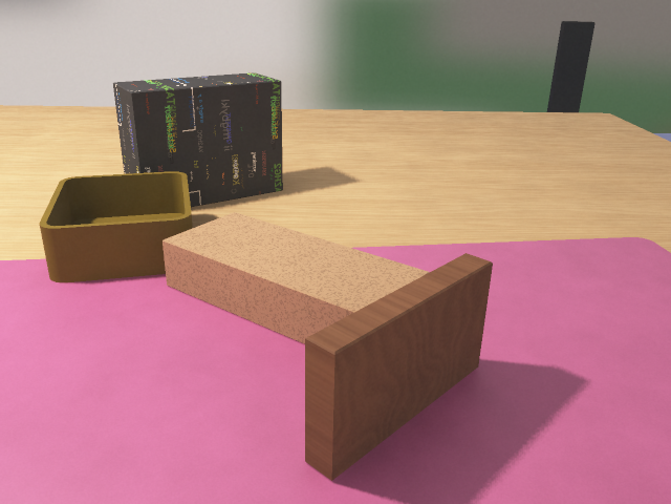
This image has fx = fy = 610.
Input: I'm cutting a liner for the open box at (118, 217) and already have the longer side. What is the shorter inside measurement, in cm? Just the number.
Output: 8.2
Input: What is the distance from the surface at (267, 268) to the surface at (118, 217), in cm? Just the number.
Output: 19.2
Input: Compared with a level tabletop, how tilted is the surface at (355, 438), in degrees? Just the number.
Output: 90
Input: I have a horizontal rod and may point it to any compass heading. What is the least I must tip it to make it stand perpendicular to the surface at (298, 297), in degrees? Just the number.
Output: 1
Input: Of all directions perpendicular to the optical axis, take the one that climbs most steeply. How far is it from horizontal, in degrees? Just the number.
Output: 66
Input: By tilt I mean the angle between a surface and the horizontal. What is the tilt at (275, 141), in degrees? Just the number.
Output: 90
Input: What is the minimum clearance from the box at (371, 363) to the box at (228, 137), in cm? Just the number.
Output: 27.5
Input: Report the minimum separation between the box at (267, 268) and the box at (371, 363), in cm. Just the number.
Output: 2.2
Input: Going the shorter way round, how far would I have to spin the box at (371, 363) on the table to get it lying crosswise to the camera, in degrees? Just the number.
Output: 47
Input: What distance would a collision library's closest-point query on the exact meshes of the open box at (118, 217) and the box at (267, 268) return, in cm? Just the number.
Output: 0.6
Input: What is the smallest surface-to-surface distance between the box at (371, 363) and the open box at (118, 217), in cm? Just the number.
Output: 17.8
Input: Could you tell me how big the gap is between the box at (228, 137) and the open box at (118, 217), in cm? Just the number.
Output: 0.6
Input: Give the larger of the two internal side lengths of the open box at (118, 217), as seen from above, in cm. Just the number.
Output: 9.7
